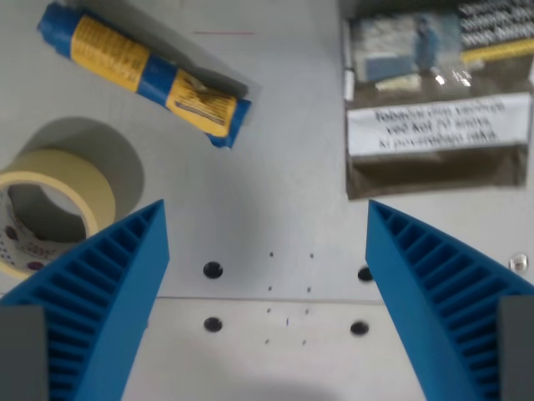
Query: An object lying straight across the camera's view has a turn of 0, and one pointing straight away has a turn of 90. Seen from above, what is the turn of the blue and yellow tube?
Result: 30°
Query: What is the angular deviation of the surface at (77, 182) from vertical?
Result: 1°
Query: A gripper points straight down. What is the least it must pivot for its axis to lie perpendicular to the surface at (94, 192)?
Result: 89°
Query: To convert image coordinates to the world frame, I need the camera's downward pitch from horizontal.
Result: 65°
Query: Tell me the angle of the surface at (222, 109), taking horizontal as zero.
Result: 34°
